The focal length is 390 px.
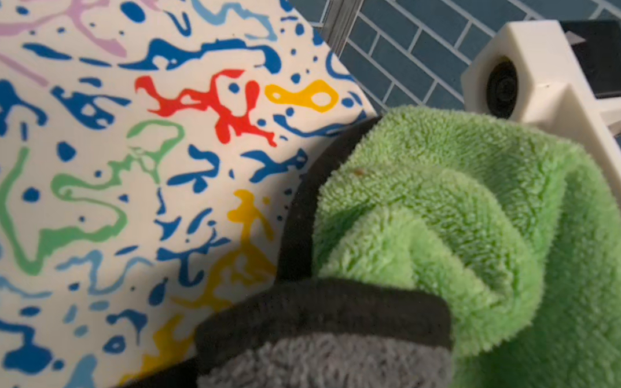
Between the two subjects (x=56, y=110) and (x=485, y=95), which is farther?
(x=485, y=95)

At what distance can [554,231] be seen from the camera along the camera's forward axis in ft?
0.22

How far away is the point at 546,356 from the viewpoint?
2.49 inches

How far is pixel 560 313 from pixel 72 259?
3.52 inches

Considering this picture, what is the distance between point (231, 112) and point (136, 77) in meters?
0.02

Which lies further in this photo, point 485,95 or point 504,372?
point 485,95

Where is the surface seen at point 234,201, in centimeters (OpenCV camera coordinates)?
(-1.7, 0.2, 9.2)

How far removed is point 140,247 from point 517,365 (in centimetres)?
7.7

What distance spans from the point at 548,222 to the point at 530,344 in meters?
0.02

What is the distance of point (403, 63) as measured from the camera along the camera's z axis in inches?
24.32

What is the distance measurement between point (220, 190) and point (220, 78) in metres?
0.03

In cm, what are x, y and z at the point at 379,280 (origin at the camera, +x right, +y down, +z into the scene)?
(1.1, 1.3, 5.9)

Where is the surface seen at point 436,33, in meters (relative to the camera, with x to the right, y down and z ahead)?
(0.183, -0.212, 0.574)

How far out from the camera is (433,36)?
0.58 meters

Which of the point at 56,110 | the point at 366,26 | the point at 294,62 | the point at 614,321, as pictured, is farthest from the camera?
the point at 366,26

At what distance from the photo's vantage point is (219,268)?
0.278 feet

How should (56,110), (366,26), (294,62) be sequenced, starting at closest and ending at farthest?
(56,110), (294,62), (366,26)

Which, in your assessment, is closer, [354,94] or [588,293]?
[588,293]

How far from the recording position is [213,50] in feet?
0.35

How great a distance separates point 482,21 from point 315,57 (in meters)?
0.50

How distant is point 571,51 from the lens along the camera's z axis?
0.11 meters

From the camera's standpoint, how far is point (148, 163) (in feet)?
0.29

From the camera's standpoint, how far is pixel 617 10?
0.43 metres
